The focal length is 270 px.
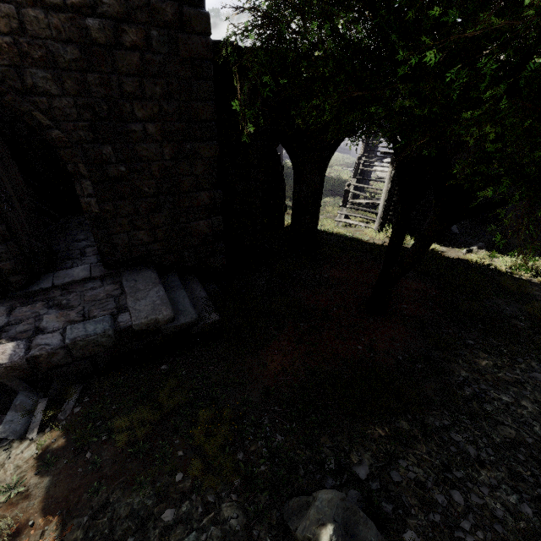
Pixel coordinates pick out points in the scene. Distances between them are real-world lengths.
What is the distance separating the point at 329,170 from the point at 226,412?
2903 centimetres

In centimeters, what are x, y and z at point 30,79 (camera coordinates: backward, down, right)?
(-486, -344, -431)

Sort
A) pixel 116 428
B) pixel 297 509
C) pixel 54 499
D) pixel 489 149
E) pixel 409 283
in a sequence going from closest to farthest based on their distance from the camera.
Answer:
1. pixel 489 149
2. pixel 297 509
3. pixel 54 499
4. pixel 116 428
5. pixel 409 283

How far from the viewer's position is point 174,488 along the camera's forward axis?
3895 mm

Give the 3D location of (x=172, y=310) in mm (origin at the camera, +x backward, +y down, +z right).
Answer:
(-6031, 895, -2177)

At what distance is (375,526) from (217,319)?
473 cm

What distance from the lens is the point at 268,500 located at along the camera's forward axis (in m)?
3.79

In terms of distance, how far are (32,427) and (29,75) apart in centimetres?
615

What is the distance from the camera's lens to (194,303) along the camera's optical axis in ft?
23.6

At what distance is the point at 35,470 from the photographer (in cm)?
408

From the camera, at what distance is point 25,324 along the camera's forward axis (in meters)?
5.54

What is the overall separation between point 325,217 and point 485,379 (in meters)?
12.6

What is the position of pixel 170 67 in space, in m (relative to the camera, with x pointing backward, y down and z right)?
(-5.79, -4.35, -2.14)

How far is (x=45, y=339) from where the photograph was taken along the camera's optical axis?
5211 millimetres

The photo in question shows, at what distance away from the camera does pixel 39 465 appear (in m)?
4.14

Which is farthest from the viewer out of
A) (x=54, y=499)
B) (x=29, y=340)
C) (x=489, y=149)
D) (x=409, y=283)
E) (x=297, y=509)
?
(x=409, y=283)

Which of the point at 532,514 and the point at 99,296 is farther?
the point at 99,296

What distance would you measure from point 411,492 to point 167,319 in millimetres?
5222

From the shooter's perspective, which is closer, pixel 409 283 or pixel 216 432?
pixel 216 432

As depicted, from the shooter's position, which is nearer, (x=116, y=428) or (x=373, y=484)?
(x=373, y=484)

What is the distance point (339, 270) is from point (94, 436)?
836 centimetres

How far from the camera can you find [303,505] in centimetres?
351

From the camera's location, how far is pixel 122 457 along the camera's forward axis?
425 centimetres
